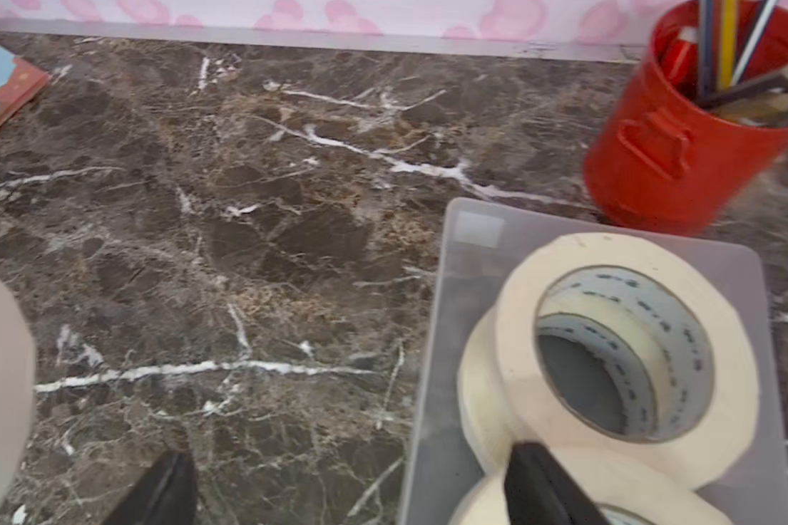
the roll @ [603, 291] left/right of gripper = right
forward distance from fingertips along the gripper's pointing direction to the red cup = 0.199m
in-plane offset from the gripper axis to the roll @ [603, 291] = 0.150m right / 0.076m down
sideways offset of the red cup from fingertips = 0.190m right
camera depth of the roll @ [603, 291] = 0.274m
